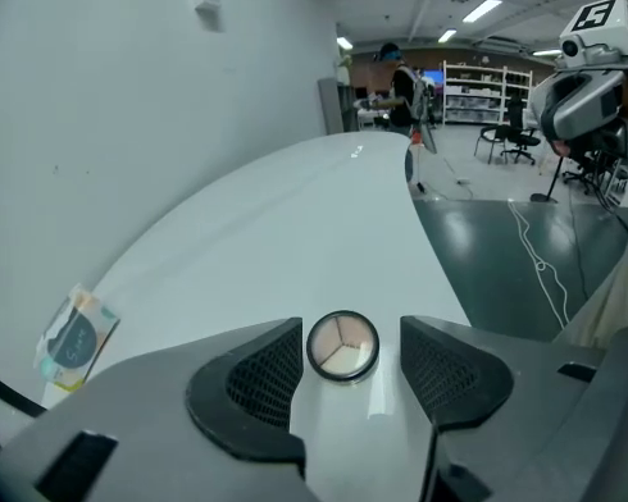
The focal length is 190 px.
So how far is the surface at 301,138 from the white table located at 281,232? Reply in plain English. The estimated distance from the white table located at 281,232 to the surface at 301,138 is 97.2 centimeters.
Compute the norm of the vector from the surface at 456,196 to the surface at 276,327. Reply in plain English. The straight-line distance between the surface at 456,196 and the surface at 276,327 is 226.7 centimeters.
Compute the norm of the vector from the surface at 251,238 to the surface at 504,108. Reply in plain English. The surface at 504,108 lies at a distance from the surface at 251,238 of about 612.6 centimeters.
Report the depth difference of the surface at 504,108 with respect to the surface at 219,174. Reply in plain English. The depth gap between the surface at 219,174 and the farther surface at 504,108 is 194.3 centimeters.
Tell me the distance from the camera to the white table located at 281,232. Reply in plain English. The white table located at 281,232 sits 26.3 centimeters from the camera.
